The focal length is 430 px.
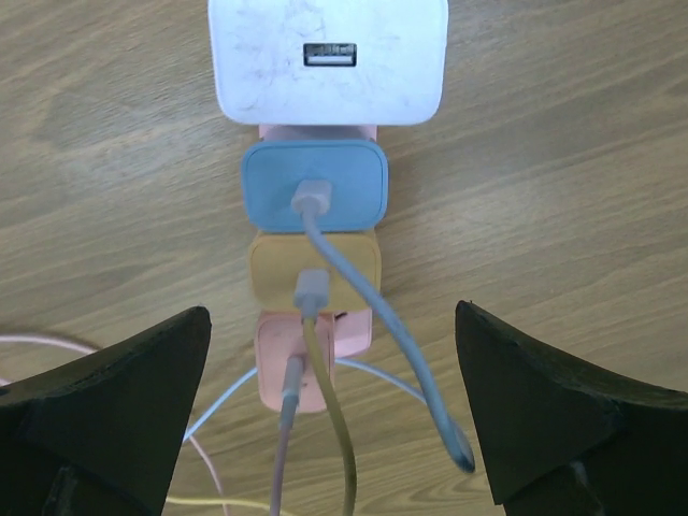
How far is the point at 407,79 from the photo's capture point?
114 millimetres

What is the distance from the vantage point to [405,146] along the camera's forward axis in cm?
19.0

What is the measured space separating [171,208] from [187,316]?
87 mm

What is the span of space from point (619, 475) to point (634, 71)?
7.21 inches

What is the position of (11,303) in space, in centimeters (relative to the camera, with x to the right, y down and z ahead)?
(-17.3, 2.2, 21.8)

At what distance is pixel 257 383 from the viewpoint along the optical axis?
24.0 cm

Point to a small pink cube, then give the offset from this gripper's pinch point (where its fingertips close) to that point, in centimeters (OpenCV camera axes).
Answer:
[276,342], offset (-2.0, 1.0, 0.6)

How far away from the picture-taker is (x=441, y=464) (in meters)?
0.270

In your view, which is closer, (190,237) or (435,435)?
(190,237)

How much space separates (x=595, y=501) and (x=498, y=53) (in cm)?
16.7

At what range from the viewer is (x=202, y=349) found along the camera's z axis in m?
0.142

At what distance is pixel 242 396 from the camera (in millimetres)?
244

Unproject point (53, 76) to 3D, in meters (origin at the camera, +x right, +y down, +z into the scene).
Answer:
(-0.124, -0.078, 0.177)

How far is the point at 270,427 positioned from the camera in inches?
9.98

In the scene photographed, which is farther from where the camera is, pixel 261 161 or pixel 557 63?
pixel 557 63

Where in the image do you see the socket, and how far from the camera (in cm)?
(329,90), 11.5 cm

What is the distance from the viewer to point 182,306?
0.721ft

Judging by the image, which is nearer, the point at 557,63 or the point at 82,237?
the point at 557,63

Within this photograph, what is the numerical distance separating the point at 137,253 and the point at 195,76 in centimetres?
8.9
